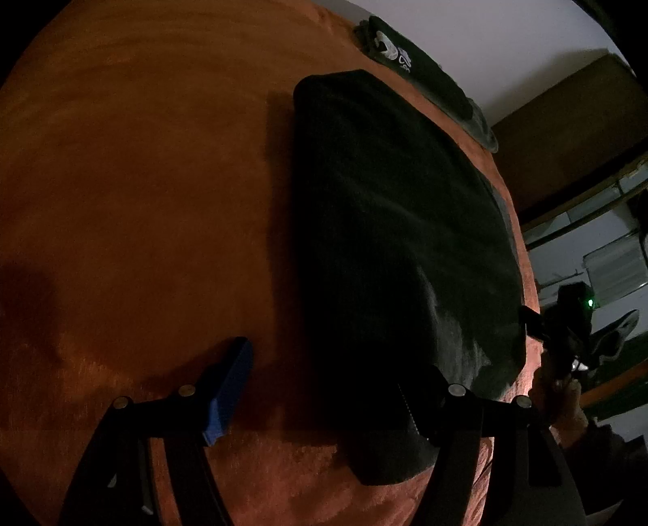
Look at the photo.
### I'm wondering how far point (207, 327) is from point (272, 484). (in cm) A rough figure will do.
9 centimetres.

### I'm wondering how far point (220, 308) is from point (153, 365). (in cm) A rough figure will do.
4 centimetres.

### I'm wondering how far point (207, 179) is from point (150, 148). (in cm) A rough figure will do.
4 centimetres.

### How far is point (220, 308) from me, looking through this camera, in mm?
106 millimetres.

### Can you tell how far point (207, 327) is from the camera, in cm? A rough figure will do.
10 centimetres.

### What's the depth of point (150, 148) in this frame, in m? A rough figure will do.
0.10 metres.

